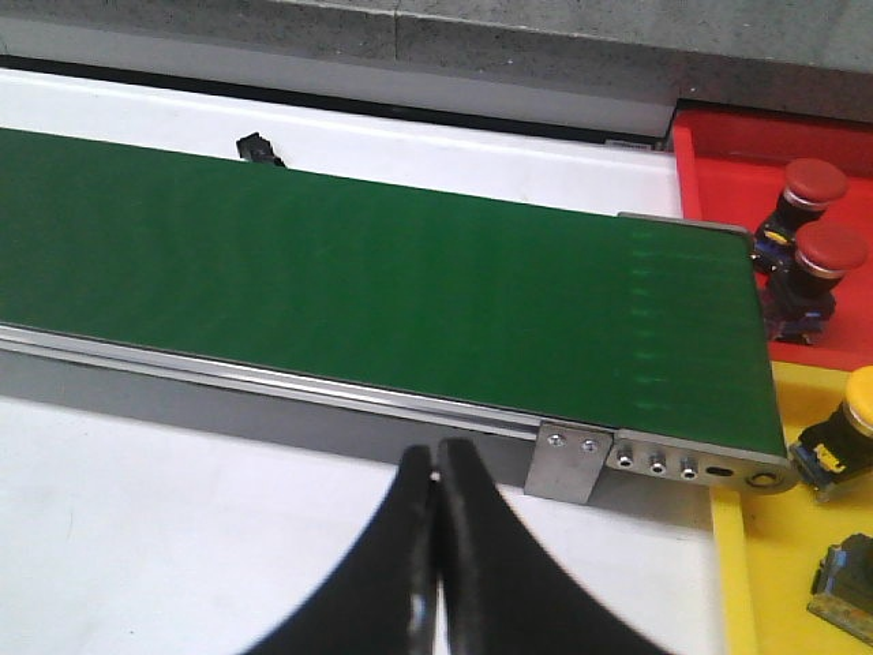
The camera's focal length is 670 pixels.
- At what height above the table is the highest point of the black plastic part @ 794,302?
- around 51 mm
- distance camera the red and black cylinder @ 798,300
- around 398 mm
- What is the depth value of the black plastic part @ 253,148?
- around 532 mm
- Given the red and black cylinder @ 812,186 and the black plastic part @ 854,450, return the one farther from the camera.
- the red and black cylinder
